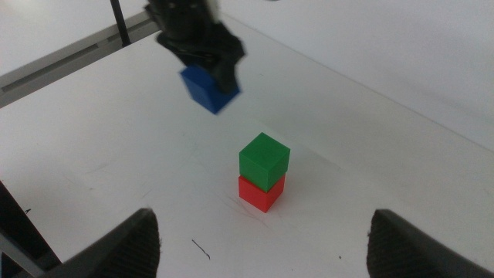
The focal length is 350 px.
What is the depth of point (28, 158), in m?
0.589
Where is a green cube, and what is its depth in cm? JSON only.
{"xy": [263, 159], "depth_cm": 45.7}
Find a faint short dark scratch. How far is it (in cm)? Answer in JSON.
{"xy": [201, 249], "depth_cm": 48.5}
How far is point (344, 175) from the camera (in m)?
0.565
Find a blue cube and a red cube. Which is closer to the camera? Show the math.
Blue cube: pixel (208, 87), depth ≈ 39.7 cm
Red cube: pixel (261, 192), depth ≈ 48.6 cm
Compare the depths: 39.7 < 48.6
Answer: blue cube
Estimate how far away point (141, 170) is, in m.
0.571
